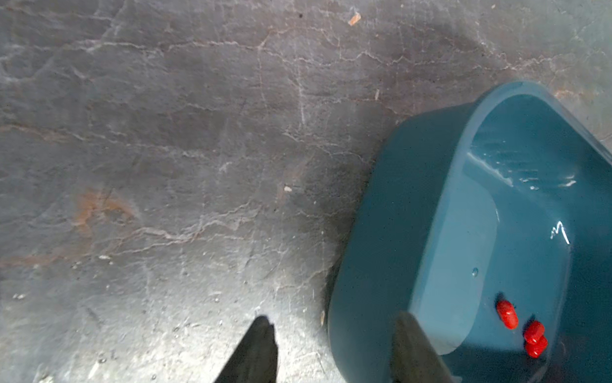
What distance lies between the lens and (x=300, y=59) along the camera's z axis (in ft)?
0.502

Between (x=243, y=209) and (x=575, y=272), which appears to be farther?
(x=575, y=272)

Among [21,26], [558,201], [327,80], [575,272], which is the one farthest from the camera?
[575,272]

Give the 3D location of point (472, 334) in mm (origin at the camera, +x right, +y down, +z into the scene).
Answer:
(112, 88, 228)

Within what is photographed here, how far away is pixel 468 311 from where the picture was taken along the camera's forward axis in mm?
222

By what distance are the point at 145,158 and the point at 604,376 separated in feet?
1.072

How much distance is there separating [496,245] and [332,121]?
0.152 meters

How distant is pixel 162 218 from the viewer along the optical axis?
0.450ft

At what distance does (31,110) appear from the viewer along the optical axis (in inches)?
4.50

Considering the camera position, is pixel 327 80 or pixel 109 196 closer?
pixel 109 196

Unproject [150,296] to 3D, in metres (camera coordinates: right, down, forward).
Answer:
(-0.060, 0.037, 0.139)

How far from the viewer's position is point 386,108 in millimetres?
179

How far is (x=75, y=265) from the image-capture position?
0.127 metres

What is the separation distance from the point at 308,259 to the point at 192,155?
7.2 centimetres

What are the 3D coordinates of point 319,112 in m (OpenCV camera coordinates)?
(0.007, -0.037, 0.161)

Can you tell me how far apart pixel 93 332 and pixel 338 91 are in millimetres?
137

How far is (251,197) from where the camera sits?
0.498 ft

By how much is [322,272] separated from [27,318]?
11.3 cm

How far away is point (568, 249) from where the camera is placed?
10.60 inches

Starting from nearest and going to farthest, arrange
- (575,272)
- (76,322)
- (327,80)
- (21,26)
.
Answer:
(21,26) < (76,322) < (327,80) < (575,272)

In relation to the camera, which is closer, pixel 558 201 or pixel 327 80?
pixel 327 80

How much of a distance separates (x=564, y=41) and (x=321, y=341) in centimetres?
29.1

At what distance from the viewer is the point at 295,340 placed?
0.561ft
